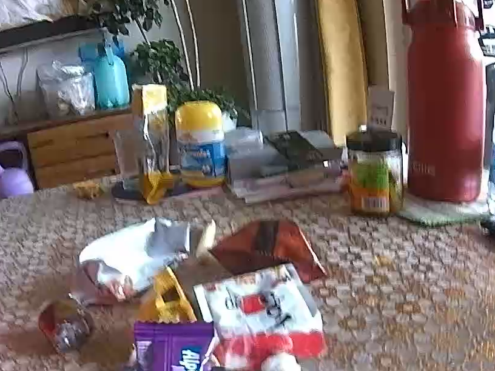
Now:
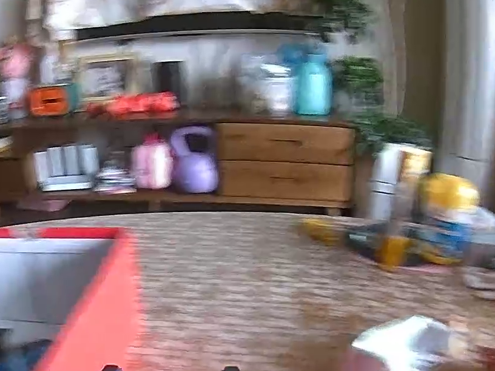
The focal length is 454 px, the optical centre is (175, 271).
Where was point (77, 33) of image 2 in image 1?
out of view
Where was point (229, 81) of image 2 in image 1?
[36, 92]
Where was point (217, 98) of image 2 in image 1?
[26, 111]
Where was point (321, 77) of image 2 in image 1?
[118, 67]
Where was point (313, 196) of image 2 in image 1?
hidden
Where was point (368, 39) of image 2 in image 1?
[159, 22]
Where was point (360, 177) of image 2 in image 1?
hidden
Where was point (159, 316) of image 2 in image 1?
out of view
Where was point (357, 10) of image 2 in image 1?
out of view
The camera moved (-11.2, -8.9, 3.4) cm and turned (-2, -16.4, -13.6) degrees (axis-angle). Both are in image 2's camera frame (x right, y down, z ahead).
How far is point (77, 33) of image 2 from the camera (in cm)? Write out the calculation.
Match in image 1: out of view, so can't triangulate
Depth ~ 180.1 cm
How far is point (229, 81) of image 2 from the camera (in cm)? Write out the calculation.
Match in image 1: (36, 92)
Lens distortion: too large to triangulate
Depth ~ 184.2 cm
